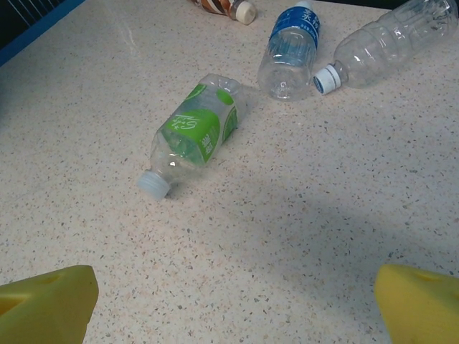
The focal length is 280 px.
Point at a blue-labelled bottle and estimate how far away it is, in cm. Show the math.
Position in the image: (284, 72)
Edge pixels: (268, 43), (315, 56)
Size in the image = sqrt((315 - 268)^2 + (56 - 43)^2) = 49 px
True size ≈ 6.3 cm
Depth = focal length * true size / size in the image = 280 * 6.3 / 49 = 36.0 cm
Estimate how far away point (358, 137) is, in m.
0.32
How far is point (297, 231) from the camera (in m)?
0.28
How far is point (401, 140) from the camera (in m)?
0.31
